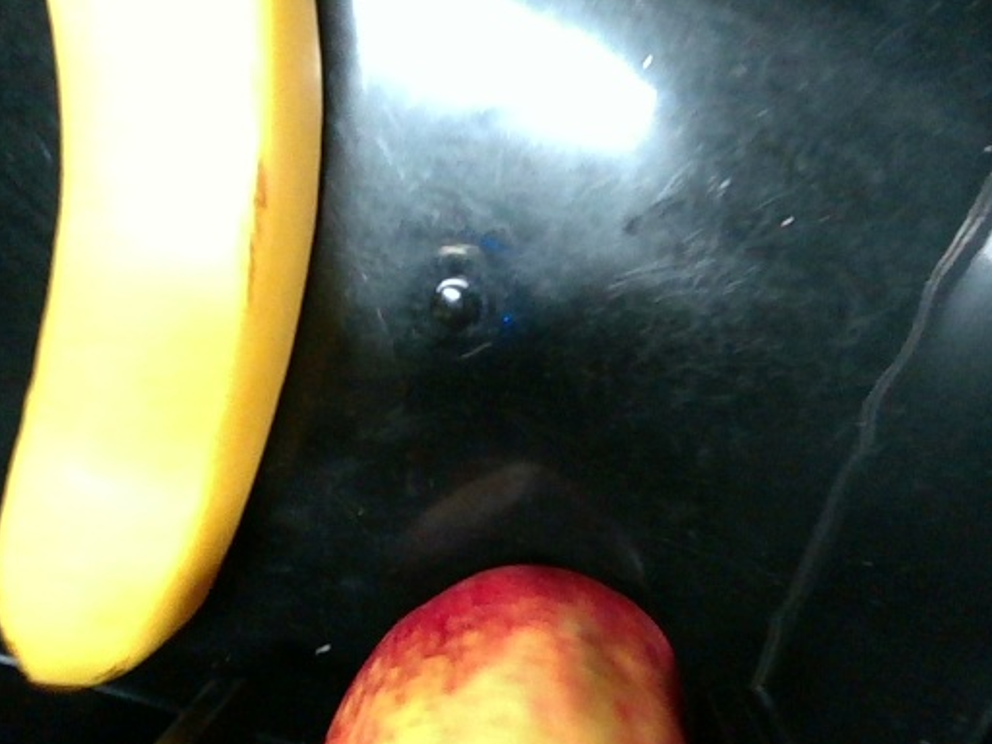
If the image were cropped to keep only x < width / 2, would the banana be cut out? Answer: no
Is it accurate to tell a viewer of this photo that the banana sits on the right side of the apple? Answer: no
